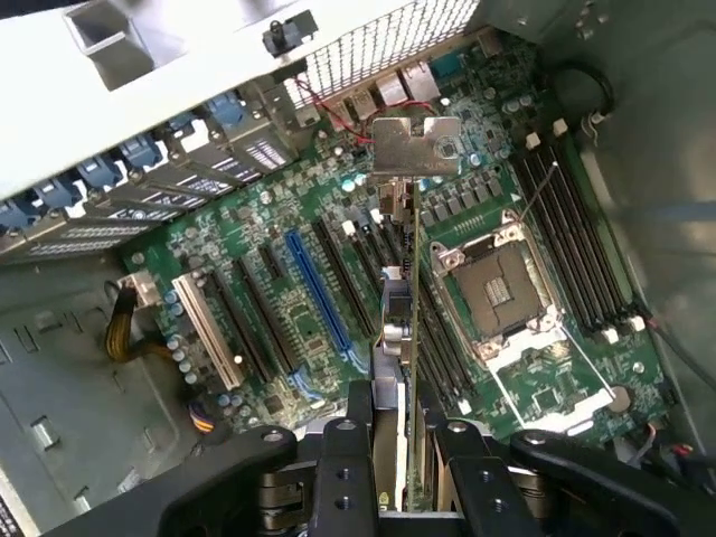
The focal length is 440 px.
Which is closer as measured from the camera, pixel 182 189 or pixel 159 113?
pixel 159 113

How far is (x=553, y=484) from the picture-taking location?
0.317 ft

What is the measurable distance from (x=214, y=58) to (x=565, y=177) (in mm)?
249

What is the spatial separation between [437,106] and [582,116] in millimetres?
94

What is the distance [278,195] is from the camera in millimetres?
306

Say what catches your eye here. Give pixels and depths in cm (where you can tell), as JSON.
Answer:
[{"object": "gpu", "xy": [414, 281]}, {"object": "open CPU socket", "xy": [498, 289], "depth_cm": 31.3}]

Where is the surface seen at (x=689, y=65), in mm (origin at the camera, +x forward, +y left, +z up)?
(192, -146, 92)

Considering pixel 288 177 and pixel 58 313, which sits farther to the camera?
pixel 288 177

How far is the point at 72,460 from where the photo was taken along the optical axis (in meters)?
0.204

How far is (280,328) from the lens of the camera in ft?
1.025

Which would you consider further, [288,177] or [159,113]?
[288,177]

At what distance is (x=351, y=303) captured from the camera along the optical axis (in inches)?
11.97

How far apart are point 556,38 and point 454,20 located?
81 millimetres

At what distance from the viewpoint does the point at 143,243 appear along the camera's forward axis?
30.8cm

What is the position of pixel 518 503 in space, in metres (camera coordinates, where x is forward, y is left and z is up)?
(0.075, -0.028, -0.040)

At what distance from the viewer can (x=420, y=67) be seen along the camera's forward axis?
0.270 meters

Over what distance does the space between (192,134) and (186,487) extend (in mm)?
158

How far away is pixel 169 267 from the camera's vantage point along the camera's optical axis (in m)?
0.310
